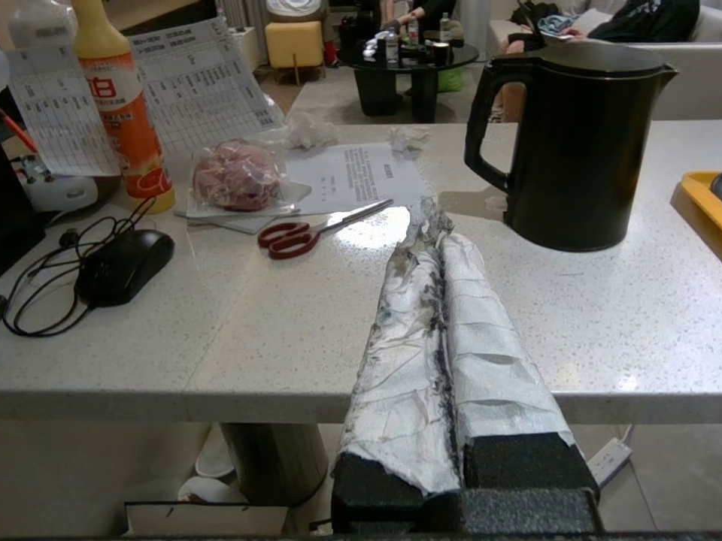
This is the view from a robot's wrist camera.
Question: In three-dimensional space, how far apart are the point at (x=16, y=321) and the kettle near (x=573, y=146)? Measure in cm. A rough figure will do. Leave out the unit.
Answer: 56

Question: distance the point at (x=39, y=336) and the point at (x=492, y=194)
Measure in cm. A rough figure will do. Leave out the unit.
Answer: 52

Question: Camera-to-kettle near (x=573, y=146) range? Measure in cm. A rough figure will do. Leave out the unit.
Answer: 47

